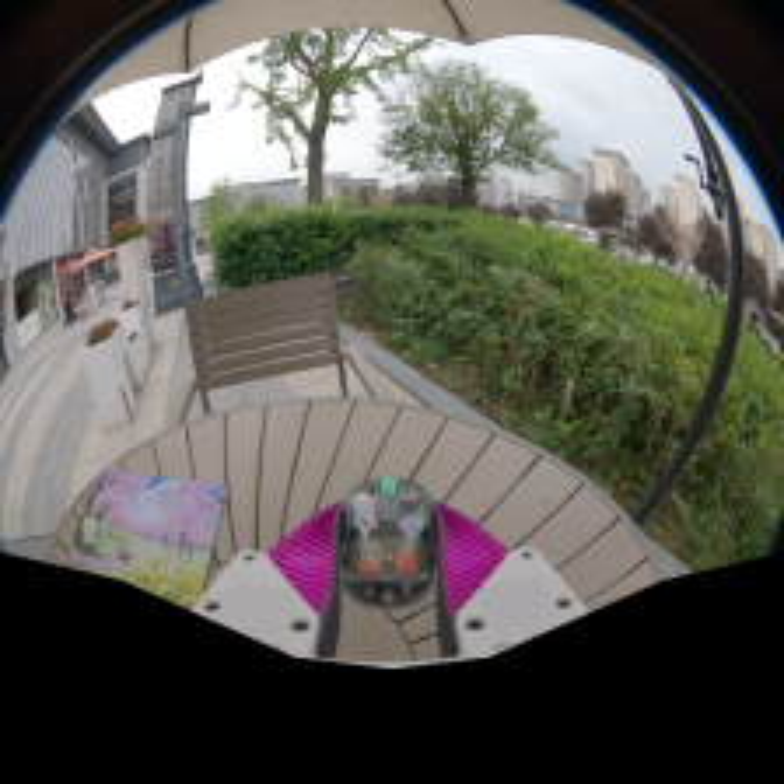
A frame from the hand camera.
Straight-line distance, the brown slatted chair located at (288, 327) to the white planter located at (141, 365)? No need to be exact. 238 centimeters
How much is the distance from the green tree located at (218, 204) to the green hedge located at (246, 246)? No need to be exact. 237 centimeters
